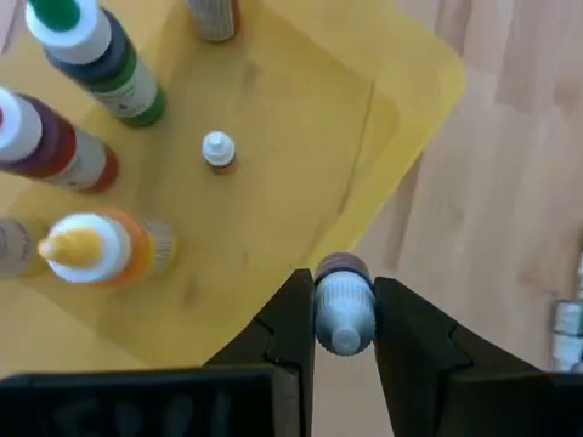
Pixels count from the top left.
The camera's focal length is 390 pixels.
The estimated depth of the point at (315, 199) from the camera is 26.0 centimeters.
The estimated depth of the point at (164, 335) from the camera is 24.7 centimeters.
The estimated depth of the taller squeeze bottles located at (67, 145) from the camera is 18.6 centimeters.
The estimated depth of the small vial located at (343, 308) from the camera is 8.6 centimeters.
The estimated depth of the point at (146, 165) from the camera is 25.3 centimeters.
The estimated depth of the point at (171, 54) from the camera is 25.9 centimeters.
